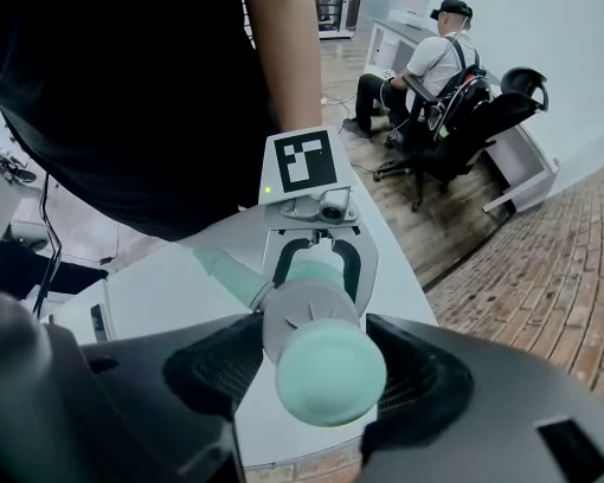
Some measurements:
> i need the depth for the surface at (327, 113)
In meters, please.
1.446
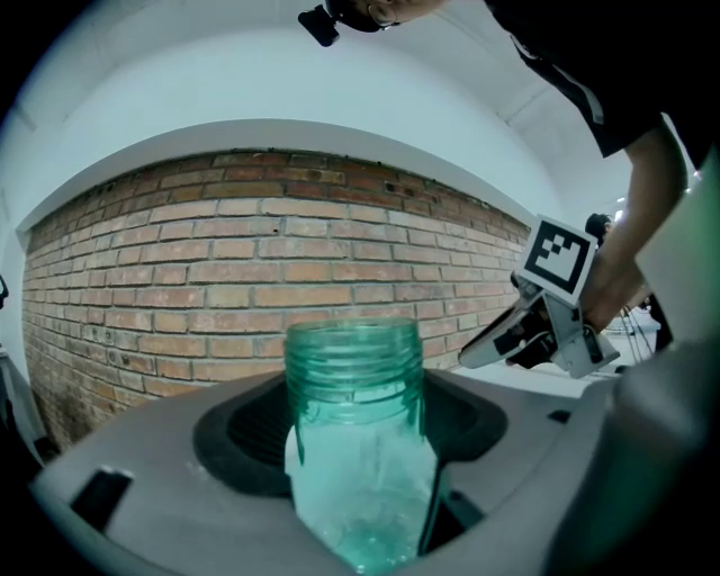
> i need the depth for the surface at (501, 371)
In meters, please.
0.413
